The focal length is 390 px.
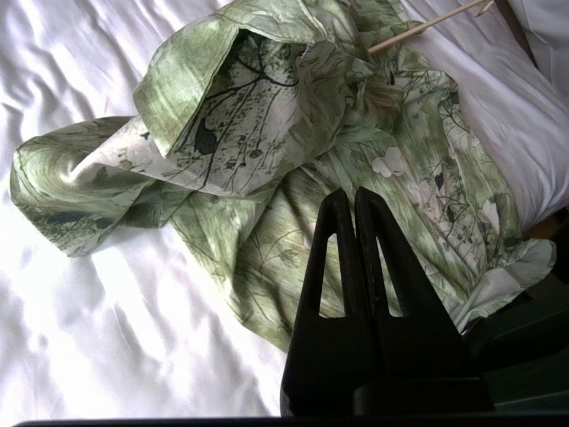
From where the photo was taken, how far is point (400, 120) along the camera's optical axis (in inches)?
18.81

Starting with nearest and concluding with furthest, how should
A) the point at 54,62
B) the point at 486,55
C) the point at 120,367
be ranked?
the point at 120,367, the point at 54,62, the point at 486,55

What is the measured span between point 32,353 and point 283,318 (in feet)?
0.678

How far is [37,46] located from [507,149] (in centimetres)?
58.5

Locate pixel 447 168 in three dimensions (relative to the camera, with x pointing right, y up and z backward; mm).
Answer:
(208, 58, -471)

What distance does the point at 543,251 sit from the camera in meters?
0.452

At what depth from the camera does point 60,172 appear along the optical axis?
271 mm

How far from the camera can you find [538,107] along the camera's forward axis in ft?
1.844

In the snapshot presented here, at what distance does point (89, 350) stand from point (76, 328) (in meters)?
0.022

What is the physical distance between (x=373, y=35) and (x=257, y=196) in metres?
0.303

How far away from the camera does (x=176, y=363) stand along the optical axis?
0.344 meters

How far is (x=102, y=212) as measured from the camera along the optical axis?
1.050ft

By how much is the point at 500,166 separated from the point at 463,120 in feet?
0.290

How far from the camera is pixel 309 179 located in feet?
1.404

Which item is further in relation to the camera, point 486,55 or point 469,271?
point 486,55

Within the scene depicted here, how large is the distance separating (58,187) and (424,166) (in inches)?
14.78

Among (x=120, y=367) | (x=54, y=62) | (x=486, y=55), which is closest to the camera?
(x=120, y=367)

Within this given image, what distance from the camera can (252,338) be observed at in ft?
1.191

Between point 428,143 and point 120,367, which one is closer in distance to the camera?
point 120,367

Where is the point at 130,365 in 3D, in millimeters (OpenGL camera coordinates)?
(-131, -130, -336)

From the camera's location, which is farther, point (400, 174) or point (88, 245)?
point (400, 174)

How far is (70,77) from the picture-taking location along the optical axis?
407 mm

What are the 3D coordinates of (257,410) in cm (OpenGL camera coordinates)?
(-2.4, -18.1, -34.9)
